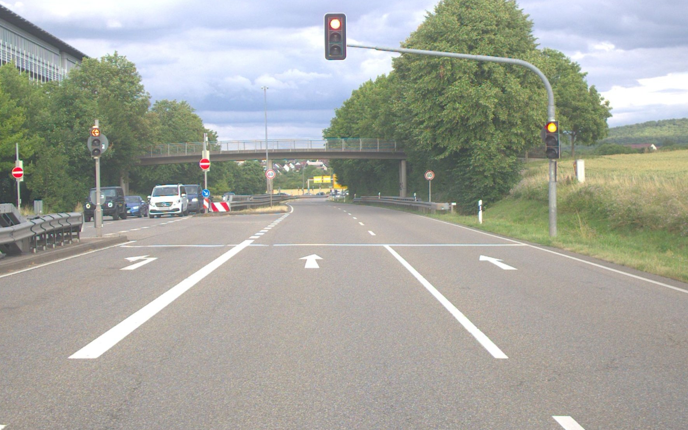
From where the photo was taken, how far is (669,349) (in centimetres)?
1260

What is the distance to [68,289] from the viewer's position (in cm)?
1942

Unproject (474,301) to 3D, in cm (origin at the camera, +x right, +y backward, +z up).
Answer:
(172, -1767, -113)

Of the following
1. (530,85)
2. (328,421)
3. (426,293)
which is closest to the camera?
(328,421)

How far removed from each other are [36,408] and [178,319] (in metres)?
5.98

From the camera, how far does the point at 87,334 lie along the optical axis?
1350 centimetres

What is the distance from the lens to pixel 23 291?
19.0 metres

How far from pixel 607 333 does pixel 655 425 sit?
5282mm

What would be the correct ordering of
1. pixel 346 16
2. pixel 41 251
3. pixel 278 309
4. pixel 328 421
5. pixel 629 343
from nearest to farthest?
pixel 328 421
pixel 629 343
pixel 278 309
pixel 41 251
pixel 346 16

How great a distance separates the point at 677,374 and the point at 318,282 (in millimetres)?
9784

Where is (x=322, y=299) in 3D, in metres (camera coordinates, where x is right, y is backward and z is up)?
(-0.28, -17.67, -1.11)

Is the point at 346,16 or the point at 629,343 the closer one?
the point at 629,343

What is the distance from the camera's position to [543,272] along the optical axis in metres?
23.4

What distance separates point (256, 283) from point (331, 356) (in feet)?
28.3

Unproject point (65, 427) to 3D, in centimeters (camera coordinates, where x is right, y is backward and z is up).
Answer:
(-175, -838, -133)

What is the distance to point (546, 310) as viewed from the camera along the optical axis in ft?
53.6

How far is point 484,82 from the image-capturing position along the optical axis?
79514 mm

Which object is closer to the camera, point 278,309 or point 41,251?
point 278,309

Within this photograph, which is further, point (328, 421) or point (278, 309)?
point (278, 309)

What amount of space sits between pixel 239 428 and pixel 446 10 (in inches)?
2873

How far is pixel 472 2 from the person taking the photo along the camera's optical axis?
78.6m

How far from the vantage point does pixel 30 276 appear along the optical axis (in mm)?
22156

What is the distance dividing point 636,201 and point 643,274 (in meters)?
20.2
